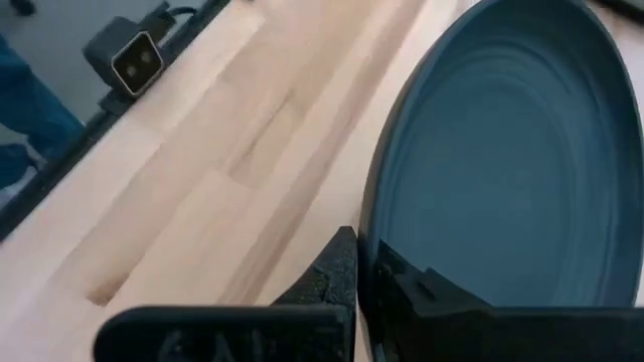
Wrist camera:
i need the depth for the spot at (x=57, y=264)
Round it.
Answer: That's 24 cm.
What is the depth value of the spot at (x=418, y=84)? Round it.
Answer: Roughly 10 cm from the viewpoint.
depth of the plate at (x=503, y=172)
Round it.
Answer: Roughly 15 cm.
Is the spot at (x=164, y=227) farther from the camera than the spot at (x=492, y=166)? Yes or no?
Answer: Yes.
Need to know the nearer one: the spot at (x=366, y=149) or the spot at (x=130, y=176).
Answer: That's the spot at (x=130, y=176).
